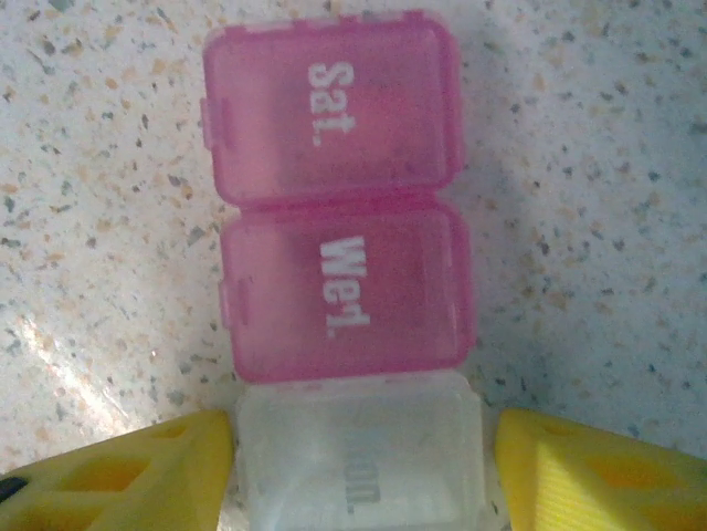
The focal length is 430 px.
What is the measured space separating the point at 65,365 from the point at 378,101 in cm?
8.6

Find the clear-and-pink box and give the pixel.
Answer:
[340,261]

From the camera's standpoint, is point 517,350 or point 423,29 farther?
point 517,350

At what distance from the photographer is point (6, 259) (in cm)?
9.2

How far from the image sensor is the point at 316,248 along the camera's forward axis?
2.70 inches

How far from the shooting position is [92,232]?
9.1 centimetres

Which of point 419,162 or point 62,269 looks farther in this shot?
point 62,269

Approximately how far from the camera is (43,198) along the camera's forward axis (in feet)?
0.298

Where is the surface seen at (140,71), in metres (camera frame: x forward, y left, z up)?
(0.089, 0.044, 0.041)

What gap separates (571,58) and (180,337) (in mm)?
101

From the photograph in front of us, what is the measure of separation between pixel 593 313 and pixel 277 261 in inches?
2.69

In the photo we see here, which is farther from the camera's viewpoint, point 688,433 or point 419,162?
point 688,433

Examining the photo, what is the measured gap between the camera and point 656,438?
94 mm

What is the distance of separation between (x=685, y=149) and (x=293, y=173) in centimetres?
8.2

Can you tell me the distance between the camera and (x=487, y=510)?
9.6 centimetres

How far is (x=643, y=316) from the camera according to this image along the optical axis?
0.092 meters

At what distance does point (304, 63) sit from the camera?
0.216 ft

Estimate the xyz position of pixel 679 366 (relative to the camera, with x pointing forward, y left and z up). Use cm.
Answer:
(9.3, -7.1, -2.1)
